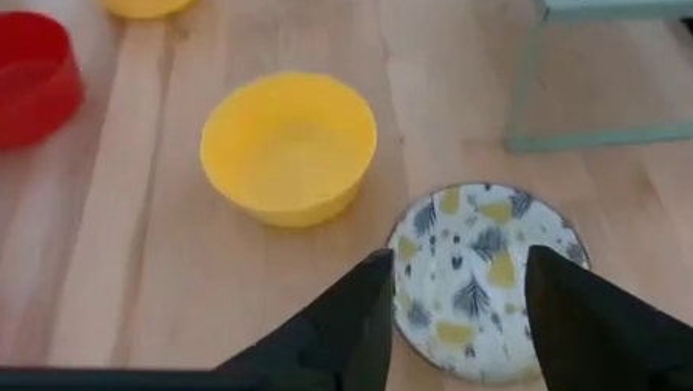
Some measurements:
> depth of the point at column 332, row 351
(in metres) Answer in a sentence.
From the viewpoint of this photo, the point at column 332, row 351 is 0.063m away.
> Is the point at column 286, row 13 further away from the camera than the point at column 287, row 221? Return a boolean.
True
> I'm checking: the point at column 56, row 329 further than 0.1m from the camera? Return a boolean.
True
> the depth at the point at column 11, row 304 (metres)? Answer in a sentence.
Along the camera's viewing axis, the point at column 11, row 304 is 0.346m out.
> Give me the direct distance from the point at column 287, row 221 to the point at column 286, row 13. (in metres) Answer in a sentence.
As the crow flies, the point at column 287, row 221 to the point at column 286, row 13 is 0.247m.
> please estimate depth for the point at column 393, row 11
(in metres) Answer in a sentence.
From the lens, the point at column 393, row 11 is about 0.483m away.
